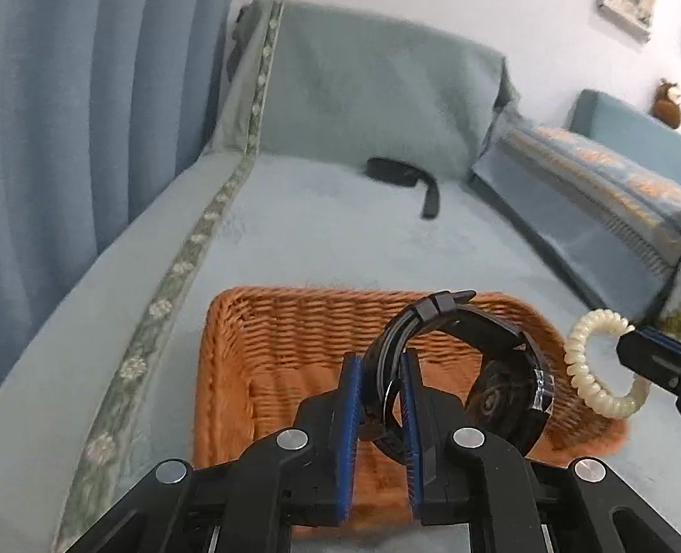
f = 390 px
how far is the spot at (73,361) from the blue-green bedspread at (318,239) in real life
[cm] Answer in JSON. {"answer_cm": 37.2}
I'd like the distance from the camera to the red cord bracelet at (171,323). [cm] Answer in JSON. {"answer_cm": null}
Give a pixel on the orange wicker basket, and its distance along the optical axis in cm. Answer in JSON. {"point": [269, 341], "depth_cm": 31.2}
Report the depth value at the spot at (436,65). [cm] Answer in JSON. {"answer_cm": 97.5}
